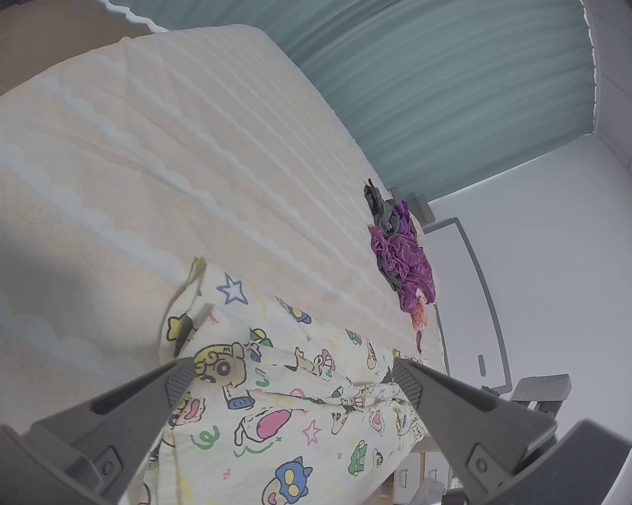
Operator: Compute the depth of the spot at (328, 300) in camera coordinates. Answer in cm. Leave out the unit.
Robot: 29
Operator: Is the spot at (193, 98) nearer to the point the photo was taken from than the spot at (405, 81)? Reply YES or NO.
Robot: YES
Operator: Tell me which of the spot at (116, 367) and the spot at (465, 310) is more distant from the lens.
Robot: spot at (465, 310)
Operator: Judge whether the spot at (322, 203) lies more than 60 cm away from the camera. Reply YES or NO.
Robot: NO
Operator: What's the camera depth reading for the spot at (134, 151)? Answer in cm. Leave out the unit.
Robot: 13
